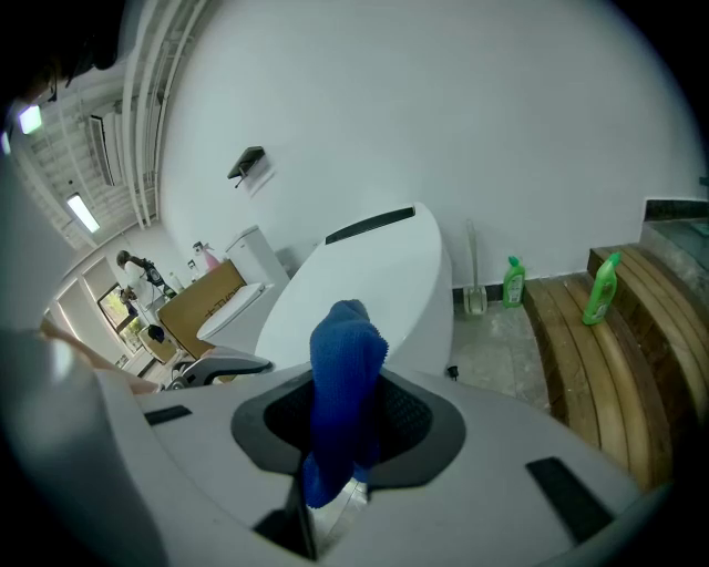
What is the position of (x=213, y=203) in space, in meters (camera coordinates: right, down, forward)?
(-1.248, -0.717, 1.158)

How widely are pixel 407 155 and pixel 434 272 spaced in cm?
52.4

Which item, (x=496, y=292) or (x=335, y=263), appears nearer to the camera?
(x=335, y=263)

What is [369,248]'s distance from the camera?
1.286ft

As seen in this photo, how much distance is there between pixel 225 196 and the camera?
1039 millimetres

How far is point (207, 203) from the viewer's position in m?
1.196

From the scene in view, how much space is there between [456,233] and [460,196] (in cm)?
14.1

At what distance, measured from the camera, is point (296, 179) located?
0.740 meters

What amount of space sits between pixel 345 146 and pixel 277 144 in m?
0.387

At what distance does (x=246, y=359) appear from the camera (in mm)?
184

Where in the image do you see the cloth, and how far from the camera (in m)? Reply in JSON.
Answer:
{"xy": [343, 389], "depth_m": 0.078}

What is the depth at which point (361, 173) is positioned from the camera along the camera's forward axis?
23.89 inches

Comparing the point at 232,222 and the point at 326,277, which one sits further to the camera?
the point at 232,222

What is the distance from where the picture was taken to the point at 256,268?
35.17 inches

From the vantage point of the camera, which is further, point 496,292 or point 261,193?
point 261,193

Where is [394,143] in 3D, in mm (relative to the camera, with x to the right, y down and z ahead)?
(151, -504, 492)

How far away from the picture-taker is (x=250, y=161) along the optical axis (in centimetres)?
73.9

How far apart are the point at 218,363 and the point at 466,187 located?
781 millimetres
